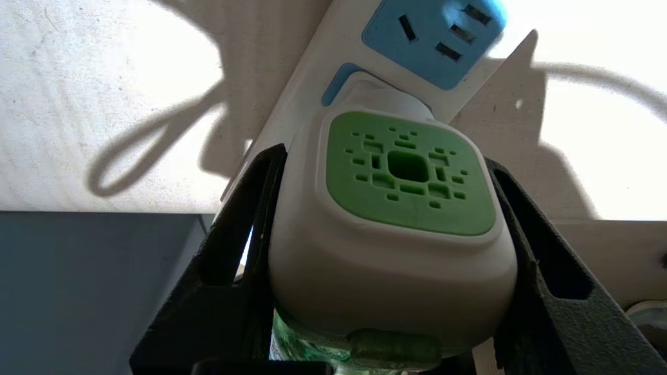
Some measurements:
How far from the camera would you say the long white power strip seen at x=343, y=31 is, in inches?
It's about 5.1 in away.
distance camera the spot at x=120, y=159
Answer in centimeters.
20.4 cm or so.
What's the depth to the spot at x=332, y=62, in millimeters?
Around 135 mm.
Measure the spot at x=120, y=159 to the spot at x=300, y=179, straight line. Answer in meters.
That's roughly 0.155 m.
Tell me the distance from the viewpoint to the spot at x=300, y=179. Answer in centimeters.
Roughly 8.4 cm from the viewpoint.
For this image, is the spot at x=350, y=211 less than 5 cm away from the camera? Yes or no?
No.
